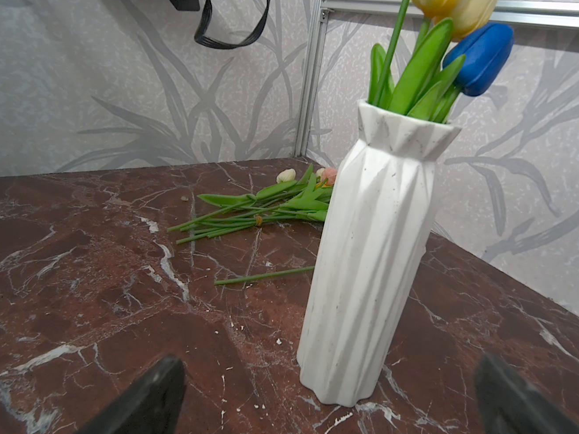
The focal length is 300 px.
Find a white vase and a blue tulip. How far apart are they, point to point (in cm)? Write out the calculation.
White vase: at (382, 208), depth ≈ 19.6 cm
Blue tulip: at (488, 45), depth ≈ 18.3 cm
Difference in the image plane ≈ 11.4 cm
Depth difference = 19.6 − 18.3 = 1.3 cm
Straight-line distance = √(difference in the image plane² + depth difference²) = √(11.4² + 1.3²) = 11.5 cm
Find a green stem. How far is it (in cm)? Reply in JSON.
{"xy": [297, 270], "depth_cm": 42.1}
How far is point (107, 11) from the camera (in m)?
0.55
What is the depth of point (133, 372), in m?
0.26
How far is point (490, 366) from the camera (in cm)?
8.6
